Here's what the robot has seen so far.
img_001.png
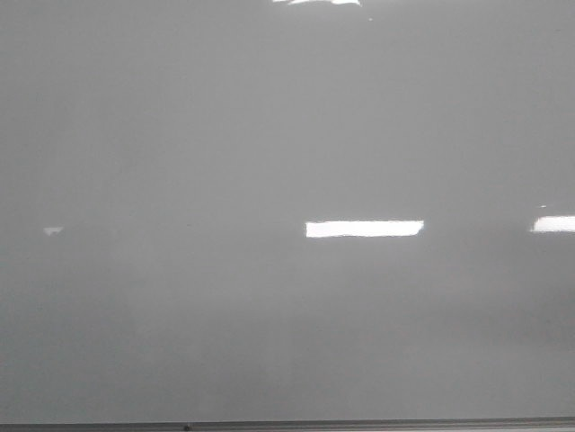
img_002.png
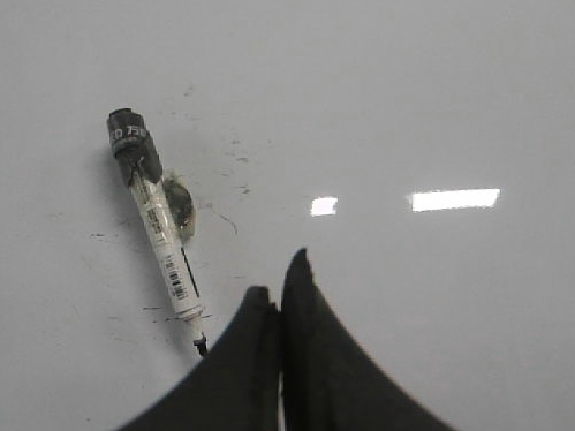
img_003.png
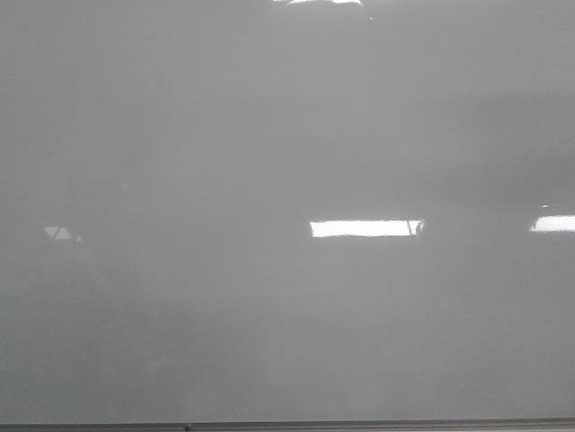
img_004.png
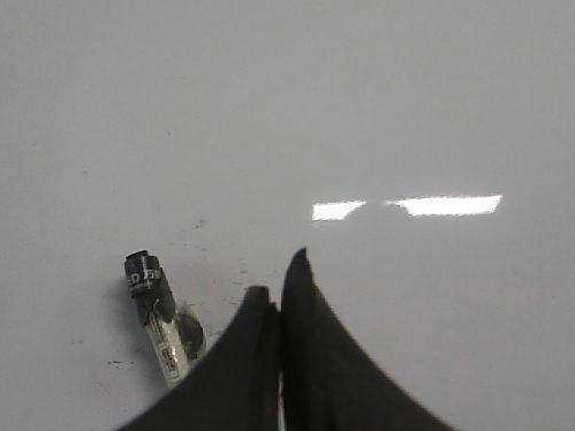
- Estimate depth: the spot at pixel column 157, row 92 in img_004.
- 363 millimetres
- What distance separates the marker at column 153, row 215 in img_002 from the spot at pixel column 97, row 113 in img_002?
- 77 millimetres
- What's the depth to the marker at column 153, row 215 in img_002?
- 297 millimetres
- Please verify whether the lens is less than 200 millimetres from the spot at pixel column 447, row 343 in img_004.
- No
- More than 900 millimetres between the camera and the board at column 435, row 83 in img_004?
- No
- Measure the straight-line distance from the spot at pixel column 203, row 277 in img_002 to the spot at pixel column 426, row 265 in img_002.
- 124 millimetres
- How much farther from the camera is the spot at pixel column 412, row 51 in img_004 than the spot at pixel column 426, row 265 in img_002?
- 51 millimetres
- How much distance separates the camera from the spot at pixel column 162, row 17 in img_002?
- 334 millimetres
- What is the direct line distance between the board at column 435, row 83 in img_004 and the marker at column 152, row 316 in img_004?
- 228 millimetres
